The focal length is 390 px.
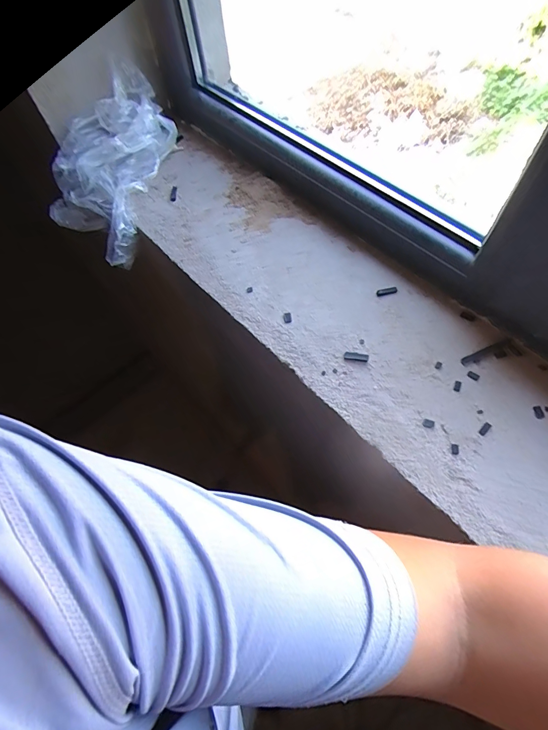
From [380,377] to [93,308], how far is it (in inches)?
27.44

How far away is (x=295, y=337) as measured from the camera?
0.515 meters

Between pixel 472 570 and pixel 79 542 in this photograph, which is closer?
pixel 79 542

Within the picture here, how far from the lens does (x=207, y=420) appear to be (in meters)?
0.952

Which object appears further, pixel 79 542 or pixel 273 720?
pixel 273 720

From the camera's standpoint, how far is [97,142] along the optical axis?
2.128 feet

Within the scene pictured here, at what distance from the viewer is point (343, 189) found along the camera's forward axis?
1.824ft

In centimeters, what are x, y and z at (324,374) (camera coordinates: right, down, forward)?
(6.3, 1.2, 49.0)

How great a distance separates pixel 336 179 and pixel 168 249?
0.893 ft

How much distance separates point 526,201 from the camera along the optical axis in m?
0.372

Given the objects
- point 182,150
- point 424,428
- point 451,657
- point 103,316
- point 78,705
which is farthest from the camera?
point 103,316

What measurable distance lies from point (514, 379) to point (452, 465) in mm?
138

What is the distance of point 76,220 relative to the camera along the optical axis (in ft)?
2.243

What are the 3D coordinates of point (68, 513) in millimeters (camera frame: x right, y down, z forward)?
(-73, 53, 137)

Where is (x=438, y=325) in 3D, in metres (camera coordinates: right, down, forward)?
(0.217, -0.052, 0.511)

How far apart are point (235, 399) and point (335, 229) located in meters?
0.480

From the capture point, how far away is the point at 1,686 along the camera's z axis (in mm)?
111

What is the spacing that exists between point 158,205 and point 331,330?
385 millimetres

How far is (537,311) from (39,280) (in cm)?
92.1

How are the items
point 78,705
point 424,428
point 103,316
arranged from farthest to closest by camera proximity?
point 103,316, point 424,428, point 78,705

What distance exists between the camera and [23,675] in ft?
0.375

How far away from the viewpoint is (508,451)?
43.3cm

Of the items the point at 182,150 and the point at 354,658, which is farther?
the point at 182,150
